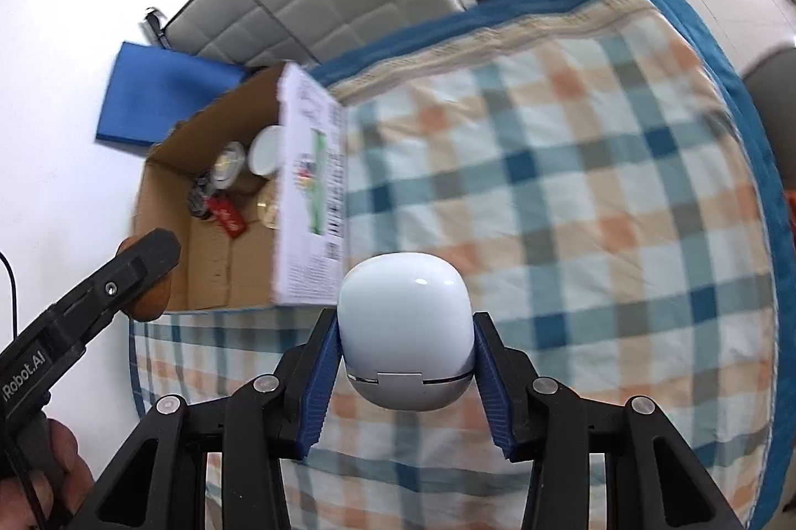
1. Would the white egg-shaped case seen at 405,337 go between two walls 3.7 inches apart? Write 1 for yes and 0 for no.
1
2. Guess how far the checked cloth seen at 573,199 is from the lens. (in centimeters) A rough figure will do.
Approximately 27 centimeters
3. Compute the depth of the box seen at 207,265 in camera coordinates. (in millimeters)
Approximately 455 millimeters
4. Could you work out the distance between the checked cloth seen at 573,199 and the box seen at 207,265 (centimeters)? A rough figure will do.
Approximately 49 centimeters
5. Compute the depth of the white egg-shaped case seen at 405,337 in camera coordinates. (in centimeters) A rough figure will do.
Approximately 10 centimeters
